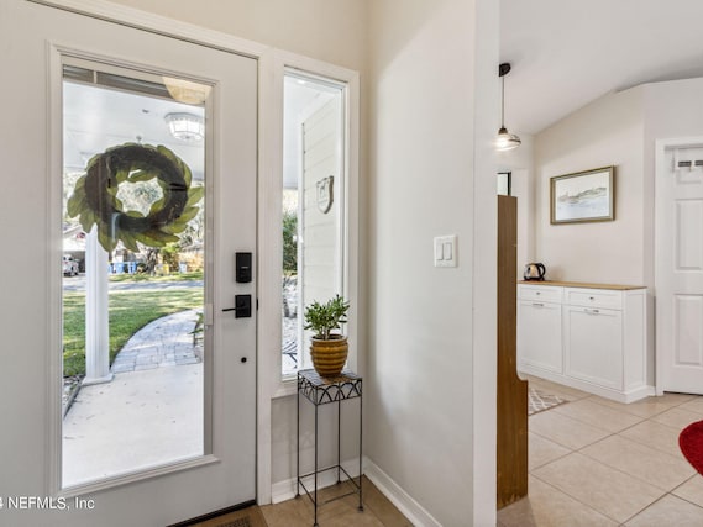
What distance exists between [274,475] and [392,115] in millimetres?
1896

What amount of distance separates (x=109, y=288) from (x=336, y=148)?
1.30 metres

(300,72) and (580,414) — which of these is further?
(580,414)

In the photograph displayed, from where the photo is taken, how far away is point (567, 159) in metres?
3.90

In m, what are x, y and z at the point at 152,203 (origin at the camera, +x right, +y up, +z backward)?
(-0.85, 0.26, -1.58)

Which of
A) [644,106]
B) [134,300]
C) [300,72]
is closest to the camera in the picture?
[134,300]

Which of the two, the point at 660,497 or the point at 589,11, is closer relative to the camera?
the point at 660,497

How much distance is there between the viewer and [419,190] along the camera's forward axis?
1.68 m

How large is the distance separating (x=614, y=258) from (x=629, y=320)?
2.35 ft

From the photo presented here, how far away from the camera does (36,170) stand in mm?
1373

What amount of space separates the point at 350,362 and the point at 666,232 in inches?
125

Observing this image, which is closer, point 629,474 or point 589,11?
point 629,474

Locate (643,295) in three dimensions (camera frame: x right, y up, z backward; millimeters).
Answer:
(2517, -276, -3140)

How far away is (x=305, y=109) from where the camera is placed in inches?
82.6

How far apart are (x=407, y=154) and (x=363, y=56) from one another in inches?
28.3

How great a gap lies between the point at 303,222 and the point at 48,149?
1.15 metres

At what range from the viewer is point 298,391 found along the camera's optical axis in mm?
1820

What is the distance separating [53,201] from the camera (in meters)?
1.40

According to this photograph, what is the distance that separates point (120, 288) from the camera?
1544mm

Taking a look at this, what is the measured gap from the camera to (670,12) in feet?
8.49

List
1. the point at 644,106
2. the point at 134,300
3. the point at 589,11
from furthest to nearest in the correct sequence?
the point at 644,106, the point at 589,11, the point at 134,300

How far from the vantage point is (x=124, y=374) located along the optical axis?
1562 millimetres

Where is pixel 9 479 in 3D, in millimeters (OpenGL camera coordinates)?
(-1248, -788, -1341)
